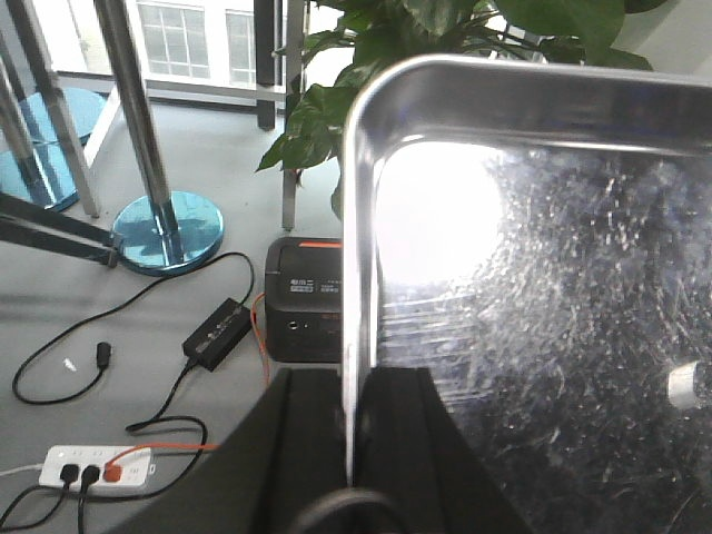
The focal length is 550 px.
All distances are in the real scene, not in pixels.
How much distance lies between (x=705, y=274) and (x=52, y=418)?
4.277 ft

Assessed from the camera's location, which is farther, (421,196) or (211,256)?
(211,256)

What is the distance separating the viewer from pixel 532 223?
15.6 cm

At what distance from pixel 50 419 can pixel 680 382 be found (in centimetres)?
129.5

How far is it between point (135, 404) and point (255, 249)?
519 mm

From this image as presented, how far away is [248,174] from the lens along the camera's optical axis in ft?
5.629

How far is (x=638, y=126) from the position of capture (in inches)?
7.07

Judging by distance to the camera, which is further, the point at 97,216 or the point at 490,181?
the point at 97,216

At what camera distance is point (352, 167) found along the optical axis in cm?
15.0

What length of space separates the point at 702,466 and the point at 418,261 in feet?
0.347

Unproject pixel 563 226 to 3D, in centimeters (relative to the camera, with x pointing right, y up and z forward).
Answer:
(6.4, 0.4, 15.8)

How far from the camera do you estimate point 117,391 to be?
1.234 meters

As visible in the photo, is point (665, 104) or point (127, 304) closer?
point (665, 104)

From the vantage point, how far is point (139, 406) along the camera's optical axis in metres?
1.196

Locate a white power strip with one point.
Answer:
(132, 473)

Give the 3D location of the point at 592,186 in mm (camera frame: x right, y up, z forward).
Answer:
(77, 17, 168)

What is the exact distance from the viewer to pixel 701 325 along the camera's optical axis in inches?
6.84

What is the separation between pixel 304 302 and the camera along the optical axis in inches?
51.35
